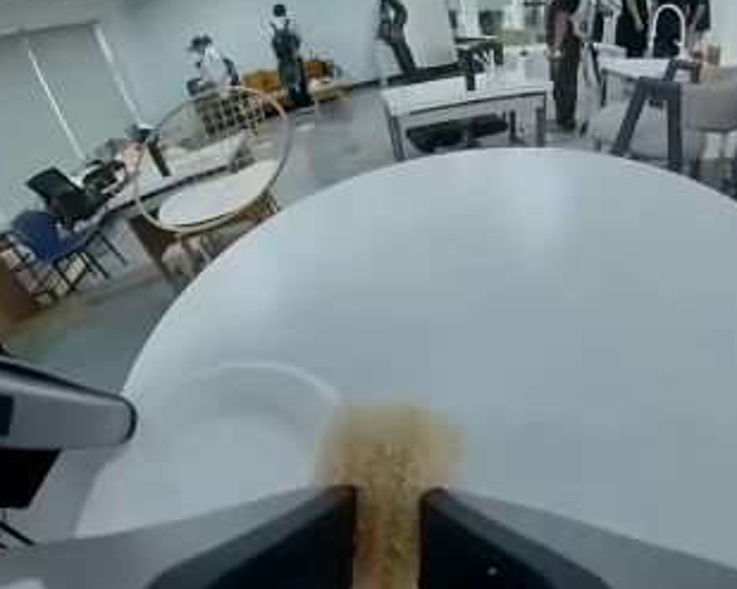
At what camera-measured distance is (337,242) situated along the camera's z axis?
0.31 meters

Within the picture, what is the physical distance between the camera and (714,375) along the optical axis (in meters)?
0.14

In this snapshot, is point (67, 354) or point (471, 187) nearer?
point (471, 187)

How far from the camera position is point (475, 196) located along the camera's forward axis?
31.0cm

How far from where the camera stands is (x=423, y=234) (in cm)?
28.7

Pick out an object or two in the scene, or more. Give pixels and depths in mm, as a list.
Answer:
- sponge [387,478]: 100 mm
- plate [215,428]: 193 mm

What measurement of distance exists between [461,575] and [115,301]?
8.386 feet

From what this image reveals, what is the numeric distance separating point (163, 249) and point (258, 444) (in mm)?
1849

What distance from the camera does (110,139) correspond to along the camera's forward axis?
4110 millimetres

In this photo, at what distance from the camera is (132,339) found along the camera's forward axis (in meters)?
1.71

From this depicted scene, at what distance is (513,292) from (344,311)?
11.2cm

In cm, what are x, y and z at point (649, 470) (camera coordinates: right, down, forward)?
(12.2, 7.7, 12.1)

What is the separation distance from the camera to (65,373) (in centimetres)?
166.8

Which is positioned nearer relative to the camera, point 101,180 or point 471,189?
point 471,189

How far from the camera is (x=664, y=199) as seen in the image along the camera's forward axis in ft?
0.80

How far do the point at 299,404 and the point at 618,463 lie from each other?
0.527 feet

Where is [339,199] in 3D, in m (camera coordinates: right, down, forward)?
(-0.030, -0.098, 0.365)

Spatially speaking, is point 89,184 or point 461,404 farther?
point 89,184
